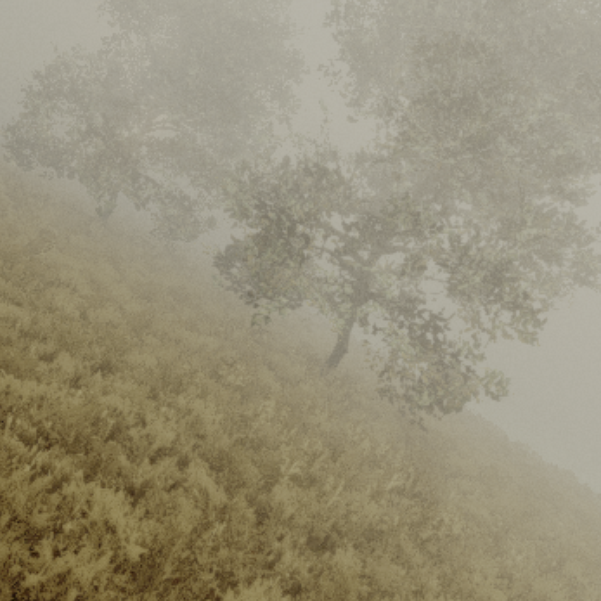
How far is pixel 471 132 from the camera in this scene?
37.1 ft

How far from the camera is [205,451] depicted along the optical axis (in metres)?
7.09

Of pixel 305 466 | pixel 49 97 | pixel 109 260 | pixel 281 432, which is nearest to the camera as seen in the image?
pixel 305 466

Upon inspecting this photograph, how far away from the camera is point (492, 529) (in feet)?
35.2

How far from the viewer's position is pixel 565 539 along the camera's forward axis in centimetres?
1248

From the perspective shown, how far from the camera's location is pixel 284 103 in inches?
937

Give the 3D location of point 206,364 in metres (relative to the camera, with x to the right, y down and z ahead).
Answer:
(-1.86, 1.18, 10.82)

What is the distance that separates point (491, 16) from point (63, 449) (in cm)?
1257

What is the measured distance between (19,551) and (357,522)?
4537 millimetres

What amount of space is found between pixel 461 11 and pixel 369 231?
6361mm

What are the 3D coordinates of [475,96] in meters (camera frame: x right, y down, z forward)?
(3.47, -4.17, 11.11)

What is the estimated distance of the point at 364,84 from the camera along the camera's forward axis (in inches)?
670

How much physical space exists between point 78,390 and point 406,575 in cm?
436

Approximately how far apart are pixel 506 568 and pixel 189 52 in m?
19.5

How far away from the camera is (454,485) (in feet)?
40.9

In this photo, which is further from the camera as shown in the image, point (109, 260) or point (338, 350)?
point (338, 350)

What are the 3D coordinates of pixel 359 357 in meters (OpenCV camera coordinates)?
(2.59, 2.47, 26.63)

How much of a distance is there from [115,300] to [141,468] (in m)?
7.47

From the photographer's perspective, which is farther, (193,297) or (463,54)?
(193,297)

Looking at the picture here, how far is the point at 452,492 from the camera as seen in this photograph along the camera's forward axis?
11220 mm

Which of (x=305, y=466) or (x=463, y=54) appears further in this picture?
(x=463, y=54)

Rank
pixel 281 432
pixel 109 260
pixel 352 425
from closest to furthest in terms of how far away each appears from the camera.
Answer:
pixel 281 432 → pixel 352 425 → pixel 109 260
